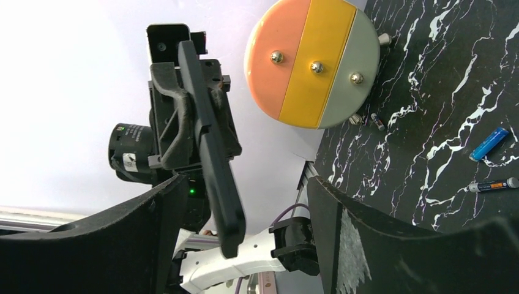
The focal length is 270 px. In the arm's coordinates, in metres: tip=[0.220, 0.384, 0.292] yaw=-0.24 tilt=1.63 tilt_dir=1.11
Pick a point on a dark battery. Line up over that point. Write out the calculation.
Dark battery: at (492, 185)
Where the gripper would land: (245, 181)
Error right in the picture: about -0.018 m (measured parallel to the ground, though from here the point appears right of the landing spot)
Error up in the picture: about 0.080 m
Picture right, in the arm's axes = (cos(yaw), sin(yaw)) = (cos(-0.24), sin(-0.24)) = (0.971, -0.238)
Picture up, in the arm's axes = (-sin(yaw), cos(yaw)) = (0.238, 0.971)
Move = error right * picture right + error up * picture up = -0.018 * (0.971, -0.238) + 0.080 * (0.238, 0.971) = (0.002, 0.082) m
Goal = tip + move = (0.220, 0.384) + (0.002, 0.082) = (0.222, 0.466) m
Distance to move = sqrt(0.002^2 + 0.082^2) = 0.082 m
Lined up before moving (within 0.02 m)? 0.082 >= 0.02, so no
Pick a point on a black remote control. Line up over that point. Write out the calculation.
Black remote control: at (208, 147)
Where the gripper would land: (245, 181)
Error right in the picture: about 0.015 m (measured parallel to the ground, though from here the point appears left of the landing spot)
Error up in the picture: about 0.004 m
Picture right, in the arm's axes = (cos(yaw), sin(yaw)) = (cos(-0.24), sin(-0.24)) = (0.971, -0.238)
Picture up, in the arm's axes = (-sin(yaw), cos(yaw)) = (0.238, 0.971)
Move = error right * picture right + error up * picture up = 0.015 * (0.971, -0.238) + 0.004 * (0.238, 0.971) = (0.016, 0.000) m
Goal = tip + move = (0.220, 0.384) + (0.016, 0.000) = (0.236, 0.384) m
Distance to move = sqrt(0.016^2 + 0.000^2) = 0.016 m
Lined up before moving (within 0.02 m)? 0.016 < 0.02, so yes
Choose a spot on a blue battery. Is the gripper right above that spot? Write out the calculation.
Blue battery: at (489, 144)
Where the gripper would land: (245, 181)
Error right in the picture: about 0.010 m
Error up in the picture: about 0.114 m
Picture right, in the arm's axes = (cos(yaw), sin(yaw)) = (cos(-0.24), sin(-0.24)) = (0.971, -0.238)
Picture up, in the arm's axes = (-sin(yaw), cos(yaw)) = (0.238, 0.971)
Move = error right * picture right + error up * picture up = 0.010 * (0.971, -0.238) + 0.114 * (0.238, 0.971) = (0.037, 0.108) m
Goal = tip + move = (0.220, 0.384) + (0.037, 0.108) = (0.257, 0.492) m
Distance to move = sqrt(0.037^2 + 0.108^2) = 0.114 m
Lined up (within 0.02 m)? 0.114 >= 0.02, so no
